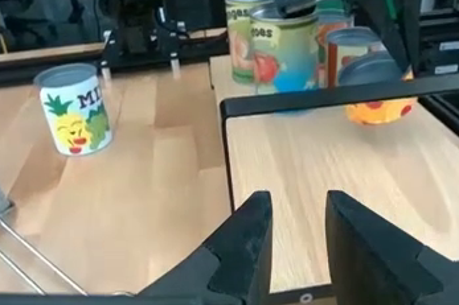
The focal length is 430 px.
Operator: Which way should the pineapple can at (69,82) be pushed to move it toward the middle of the photo, left or right?
1: right 2: left
Robot: 1: right
Operator: If the pineapple can at (69,82) drifted to the right in the image, would it gain clearance from the yellow-green labelled can at (283,37)?
1: yes 2: no
Robot: 2: no
